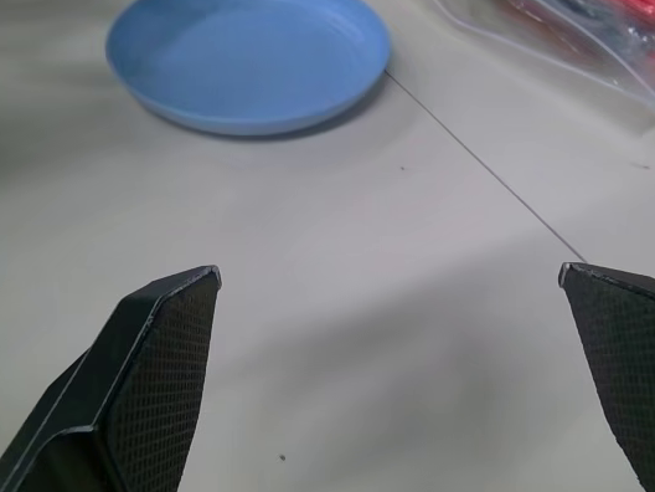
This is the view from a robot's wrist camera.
<question>What is the distance between the camera and the spot at [505, 154]?
A. 2.4 in B. 7.4 in C. 4.3 in D. 12.8 in</question>
<answer>D</answer>
<question>need distance the spot at [505, 154] to the spot at [273, 46]
A. 7.5 in B. 1.8 in C. 3.7 in D. 0.9 in</question>
<answer>A</answer>
<question>The spot at [120, 31] or the spot at [295, 164], farther from camera?
A. the spot at [120, 31] B. the spot at [295, 164]</question>
<answer>A</answer>
